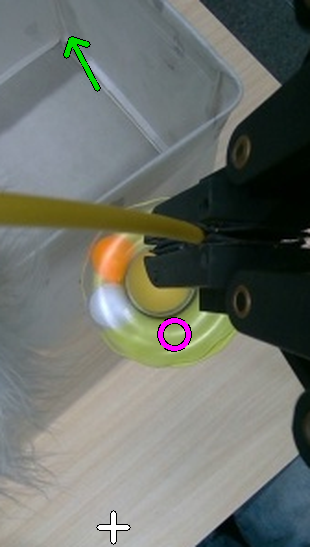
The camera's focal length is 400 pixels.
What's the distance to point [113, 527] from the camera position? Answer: approx. 413 millimeters
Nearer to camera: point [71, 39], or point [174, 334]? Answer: point [174, 334]
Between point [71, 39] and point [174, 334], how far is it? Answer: approx. 447 millimeters
